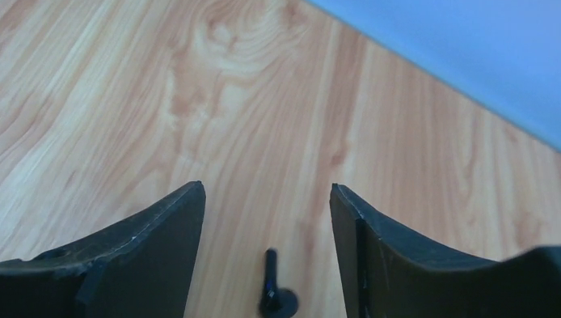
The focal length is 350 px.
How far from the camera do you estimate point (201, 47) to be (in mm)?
195

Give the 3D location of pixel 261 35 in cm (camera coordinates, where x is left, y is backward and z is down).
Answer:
(1.2, -21.8, -7.9)

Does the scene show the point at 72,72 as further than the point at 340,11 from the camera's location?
No

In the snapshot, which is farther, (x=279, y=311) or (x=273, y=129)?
(x=273, y=129)

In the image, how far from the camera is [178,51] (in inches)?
7.36

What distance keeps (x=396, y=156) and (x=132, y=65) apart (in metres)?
0.170

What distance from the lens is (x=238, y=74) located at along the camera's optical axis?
0.200 metres

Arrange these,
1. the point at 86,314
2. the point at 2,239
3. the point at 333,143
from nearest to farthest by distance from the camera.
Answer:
1. the point at 86,314
2. the point at 2,239
3. the point at 333,143

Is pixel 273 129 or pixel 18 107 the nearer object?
pixel 18 107

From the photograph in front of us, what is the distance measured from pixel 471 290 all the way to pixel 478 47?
36.0 centimetres

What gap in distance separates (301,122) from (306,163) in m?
0.026

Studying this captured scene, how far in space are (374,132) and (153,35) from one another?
0.484ft

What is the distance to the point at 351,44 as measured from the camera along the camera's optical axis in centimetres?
25.4

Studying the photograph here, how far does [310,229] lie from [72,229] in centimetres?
10.9

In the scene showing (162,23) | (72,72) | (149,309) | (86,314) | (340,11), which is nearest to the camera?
(86,314)

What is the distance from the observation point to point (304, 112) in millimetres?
211

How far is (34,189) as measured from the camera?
136 millimetres

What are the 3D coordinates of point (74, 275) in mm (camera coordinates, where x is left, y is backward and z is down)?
(35, -59, 20)

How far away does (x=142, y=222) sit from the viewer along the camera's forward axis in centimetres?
9.9

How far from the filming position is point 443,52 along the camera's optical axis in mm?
349

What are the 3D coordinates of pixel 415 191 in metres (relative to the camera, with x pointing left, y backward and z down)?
(-0.090, -0.229, 0.021)

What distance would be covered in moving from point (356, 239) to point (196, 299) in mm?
80

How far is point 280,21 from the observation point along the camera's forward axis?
0.754 ft
